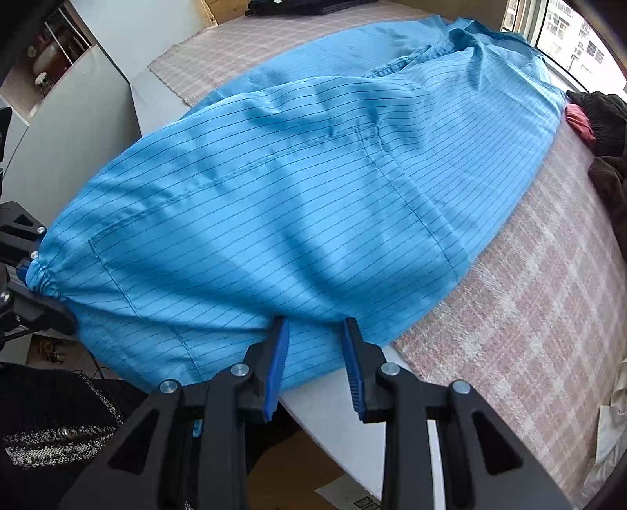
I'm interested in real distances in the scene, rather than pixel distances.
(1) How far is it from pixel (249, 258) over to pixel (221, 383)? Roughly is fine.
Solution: 54 mm
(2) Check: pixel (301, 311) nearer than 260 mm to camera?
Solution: Yes.
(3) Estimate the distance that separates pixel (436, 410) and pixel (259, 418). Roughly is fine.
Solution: It's about 59 mm.
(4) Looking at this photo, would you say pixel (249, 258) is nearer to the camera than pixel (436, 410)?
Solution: No.
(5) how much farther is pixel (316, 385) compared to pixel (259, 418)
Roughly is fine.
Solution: My estimate is 72 mm.
